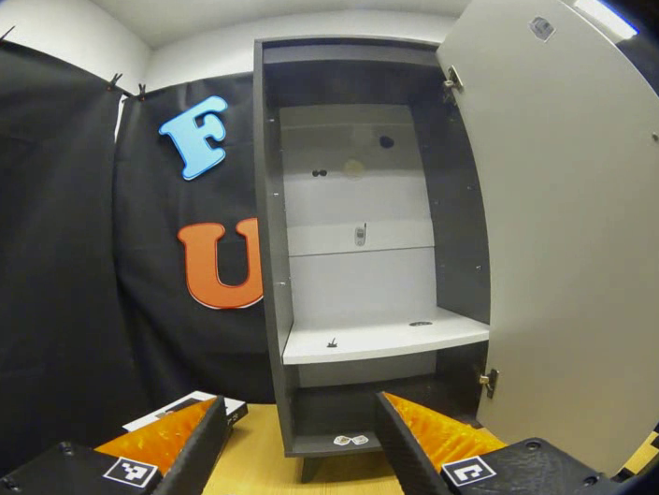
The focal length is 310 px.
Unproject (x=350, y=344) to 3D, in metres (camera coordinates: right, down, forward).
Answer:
(0.033, 0.163, 0.420)

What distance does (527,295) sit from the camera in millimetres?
321

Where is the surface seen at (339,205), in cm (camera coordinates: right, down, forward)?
(2.3, -10.6, 65.6)

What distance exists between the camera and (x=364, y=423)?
450 mm

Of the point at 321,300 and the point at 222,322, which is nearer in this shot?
the point at 321,300

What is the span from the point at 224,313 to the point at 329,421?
0.477 metres

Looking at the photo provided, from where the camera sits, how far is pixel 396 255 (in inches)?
25.85

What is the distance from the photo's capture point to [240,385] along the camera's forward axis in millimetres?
773

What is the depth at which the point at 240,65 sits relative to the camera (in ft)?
3.311

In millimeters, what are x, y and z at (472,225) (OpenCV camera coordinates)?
(248, -47, 476)

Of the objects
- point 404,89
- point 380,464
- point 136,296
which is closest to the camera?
point 380,464

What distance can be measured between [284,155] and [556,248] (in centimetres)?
57.8

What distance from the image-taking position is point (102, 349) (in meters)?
0.650

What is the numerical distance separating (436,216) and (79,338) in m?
1.007

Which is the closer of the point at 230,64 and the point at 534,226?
the point at 534,226

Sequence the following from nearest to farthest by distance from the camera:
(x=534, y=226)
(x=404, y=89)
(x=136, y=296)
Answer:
1. (x=534, y=226)
2. (x=404, y=89)
3. (x=136, y=296)

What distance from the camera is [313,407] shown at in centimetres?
52.1

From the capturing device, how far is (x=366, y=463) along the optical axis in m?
0.453

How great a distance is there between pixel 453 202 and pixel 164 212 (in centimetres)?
81.4

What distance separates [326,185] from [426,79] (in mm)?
353

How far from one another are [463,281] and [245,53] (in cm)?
129.8

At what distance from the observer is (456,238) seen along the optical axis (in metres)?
0.543

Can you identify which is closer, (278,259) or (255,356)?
(278,259)
